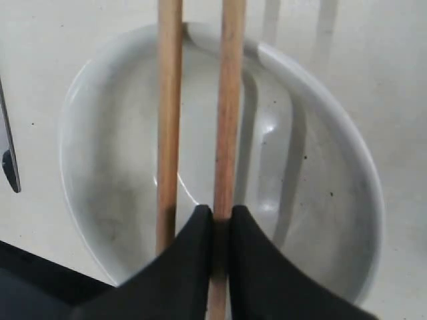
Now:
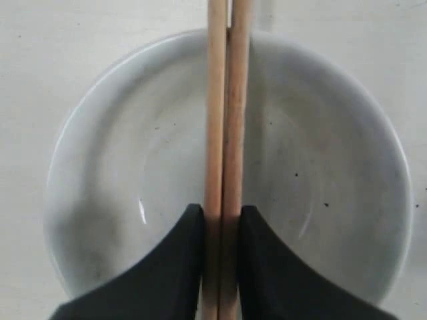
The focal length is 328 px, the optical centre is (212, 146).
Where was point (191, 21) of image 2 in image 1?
out of view
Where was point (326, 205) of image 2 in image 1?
[331, 194]
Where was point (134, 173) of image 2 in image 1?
[150, 149]
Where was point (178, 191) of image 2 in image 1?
[194, 165]
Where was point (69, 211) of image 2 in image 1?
[84, 186]
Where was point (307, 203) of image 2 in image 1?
[315, 188]
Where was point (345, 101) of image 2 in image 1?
[306, 96]
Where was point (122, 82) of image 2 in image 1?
[100, 81]
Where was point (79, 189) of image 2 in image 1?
[90, 168]
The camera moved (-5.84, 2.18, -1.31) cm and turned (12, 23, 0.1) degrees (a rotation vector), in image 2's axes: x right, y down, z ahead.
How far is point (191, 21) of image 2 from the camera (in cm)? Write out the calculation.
Same point in image 1: out of view, so can't triangulate
Depth: about 16.0 cm
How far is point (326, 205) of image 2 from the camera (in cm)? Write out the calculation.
Same point in image 1: (331, 194)
Lens distortion: small
With the camera's turn undone = (331, 194) rotated by (-12, -23, -0.1) degrees = (197, 263)
Shift in x = 197 - 326 = -129 px
Pixels from centre = 197 - 212 = -15 px
Depth = (focal length * move right - pixels from centre * move ahead) / shift = (328 * (-5.84) - (-15) * (-1.31)) / (-129) = (-1915.52 - 19.65) / (-129) = -1935.17 / (-129) = 15.0 cm
